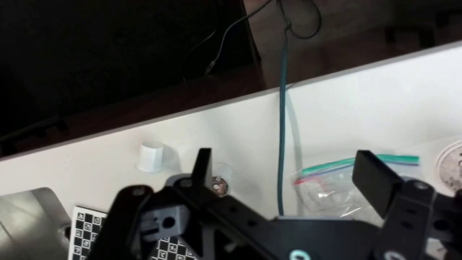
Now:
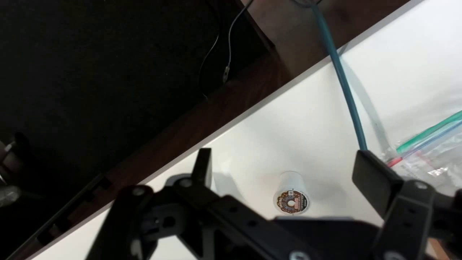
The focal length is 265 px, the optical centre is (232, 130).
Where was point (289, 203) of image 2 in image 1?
[214, 186]
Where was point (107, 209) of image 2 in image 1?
[60, 146]
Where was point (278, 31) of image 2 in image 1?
[267, 48]
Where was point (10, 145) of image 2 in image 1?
out of view
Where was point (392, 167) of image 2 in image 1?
[299, 184]
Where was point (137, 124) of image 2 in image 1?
[110, 82]
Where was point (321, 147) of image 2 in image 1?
[253, 152]
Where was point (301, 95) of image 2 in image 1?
[251, 108]
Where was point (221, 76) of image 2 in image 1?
[205, 68]
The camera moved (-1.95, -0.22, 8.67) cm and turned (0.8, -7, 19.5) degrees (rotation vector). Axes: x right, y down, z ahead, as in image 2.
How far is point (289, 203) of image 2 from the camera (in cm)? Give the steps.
Match in image 1: (214, 186)
Lens distortion: small
Without the rotation = (214, 186) rotated by (-0.8, 7, -19.5) degrees = (266, 187)
Disparity in x = 266 − 289 = -23 px
Pixels from centre = 266 − 232 = 34 px
Depth = (focal length × move right − pixels from centre × move ahead) / disparity = (265 × (-1.95) − 34 × 8.67) / (-23) = (-516.75 − 294.78) / (-23) = -811.53 / (-23) = 35.3 cm
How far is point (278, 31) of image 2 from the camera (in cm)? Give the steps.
Match in image 1: (267, 48)
Lens distortion: small
Without the rotation = (267, 48) rotated by (-0.8, 7, -19.5) degrees = (270, 38)
Disparity in x = 270 − 278 = -8 px, too small to triangulate
Depth by eye ≈ 115.1 cm
